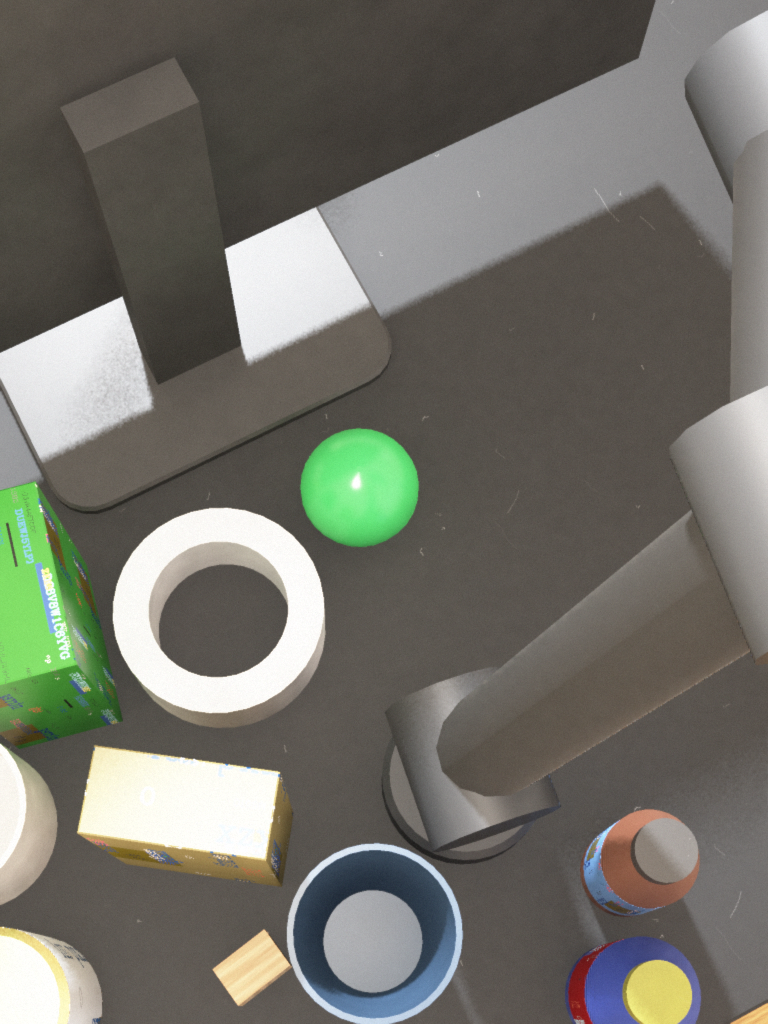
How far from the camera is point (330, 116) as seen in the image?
2.709 feet

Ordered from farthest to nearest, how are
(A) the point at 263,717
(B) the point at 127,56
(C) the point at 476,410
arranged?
(C) the point at 476,410 > (A) the point at 263,717 > (B) the point at 127,56

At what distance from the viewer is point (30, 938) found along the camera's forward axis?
76.5cm

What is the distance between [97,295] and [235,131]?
13.5 cm

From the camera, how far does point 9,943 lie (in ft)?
2.499

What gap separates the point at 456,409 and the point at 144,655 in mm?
240

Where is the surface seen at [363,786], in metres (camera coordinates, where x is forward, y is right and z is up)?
(0.895, -0.011, -0.152)

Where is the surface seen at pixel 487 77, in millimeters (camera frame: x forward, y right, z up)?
(871, 56, 234)

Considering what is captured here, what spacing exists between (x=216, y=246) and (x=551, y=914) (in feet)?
1.311

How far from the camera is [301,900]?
78.3 cm

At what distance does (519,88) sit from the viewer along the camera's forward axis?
35.46 inches

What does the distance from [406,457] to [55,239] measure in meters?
0.227

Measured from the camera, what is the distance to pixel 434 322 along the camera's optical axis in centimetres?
97.8

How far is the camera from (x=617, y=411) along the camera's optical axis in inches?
37.92

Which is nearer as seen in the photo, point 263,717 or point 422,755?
point 422,755

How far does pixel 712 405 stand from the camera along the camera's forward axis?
38.00 inches

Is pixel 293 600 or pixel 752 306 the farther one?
pixel 293 600
